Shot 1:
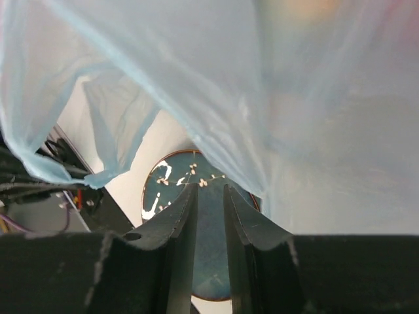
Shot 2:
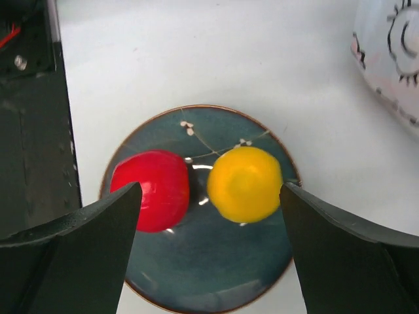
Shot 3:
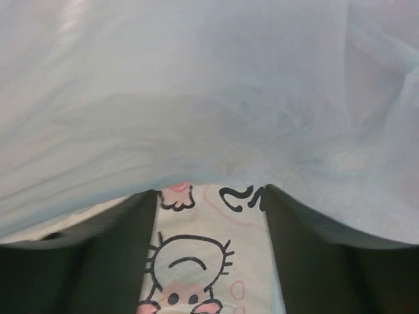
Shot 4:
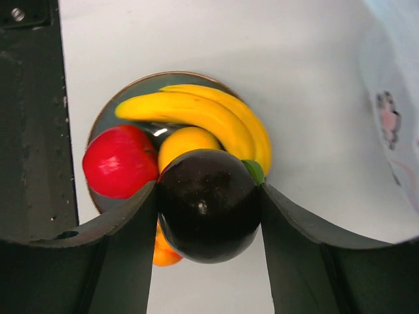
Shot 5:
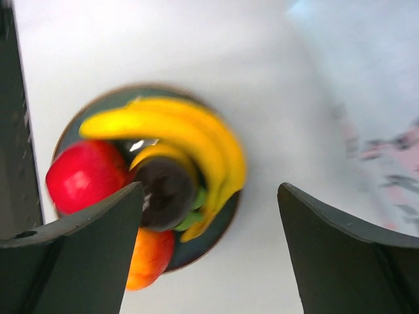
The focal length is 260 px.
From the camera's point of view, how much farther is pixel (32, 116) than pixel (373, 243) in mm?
252 millimetres
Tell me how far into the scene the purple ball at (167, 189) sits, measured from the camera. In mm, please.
197 millimetres
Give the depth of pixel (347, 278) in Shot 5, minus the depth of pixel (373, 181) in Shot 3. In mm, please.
-143 millimetres
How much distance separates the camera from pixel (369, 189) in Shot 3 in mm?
219 millimetres
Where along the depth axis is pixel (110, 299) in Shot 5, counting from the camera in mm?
104 millimetres
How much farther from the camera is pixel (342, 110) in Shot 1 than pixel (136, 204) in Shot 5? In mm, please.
133 millimetres
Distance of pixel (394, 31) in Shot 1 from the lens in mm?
239 millimetres
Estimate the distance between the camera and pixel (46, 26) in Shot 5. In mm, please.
324 millimetres
